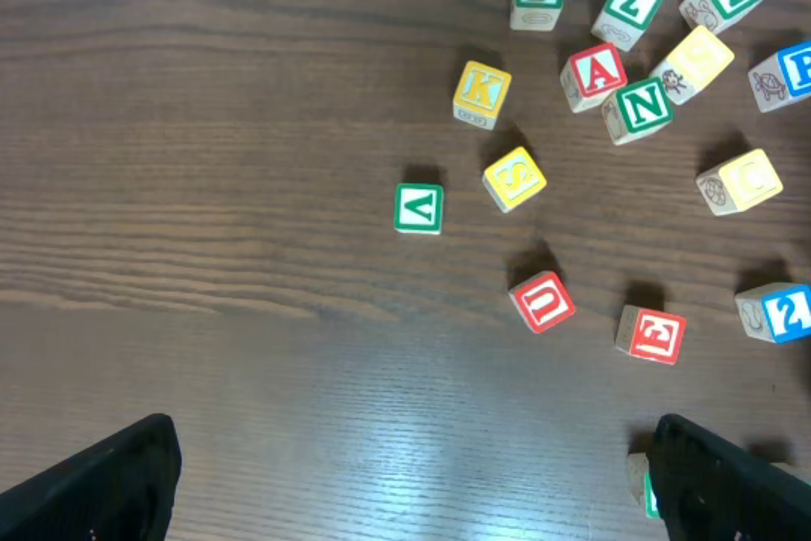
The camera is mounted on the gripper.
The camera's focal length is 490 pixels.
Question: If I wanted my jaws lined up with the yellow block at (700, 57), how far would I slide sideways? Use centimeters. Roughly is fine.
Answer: Around 18 cm to the right.

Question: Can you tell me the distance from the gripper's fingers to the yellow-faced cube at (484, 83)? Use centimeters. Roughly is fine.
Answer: 27 cm from the fingertips.

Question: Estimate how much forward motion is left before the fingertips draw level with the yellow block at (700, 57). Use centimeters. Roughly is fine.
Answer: Still 26 cm.

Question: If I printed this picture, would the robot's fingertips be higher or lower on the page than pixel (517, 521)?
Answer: In the picture, the robot's fingertips appear higher than pixel (517, 521).

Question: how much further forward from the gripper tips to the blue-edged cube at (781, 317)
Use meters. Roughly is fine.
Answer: I'd say 0.18 m.

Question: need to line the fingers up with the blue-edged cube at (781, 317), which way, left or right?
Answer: From what I can see, right.

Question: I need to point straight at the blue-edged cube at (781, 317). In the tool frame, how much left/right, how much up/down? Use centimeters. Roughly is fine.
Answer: It's 23 cm to the right and 8 cm down.

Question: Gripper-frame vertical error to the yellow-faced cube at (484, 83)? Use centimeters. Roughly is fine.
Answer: It's 4 cm up.

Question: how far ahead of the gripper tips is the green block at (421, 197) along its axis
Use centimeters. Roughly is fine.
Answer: Around 24 cm to go.

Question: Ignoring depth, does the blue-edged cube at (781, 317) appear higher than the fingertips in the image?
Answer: Yes.

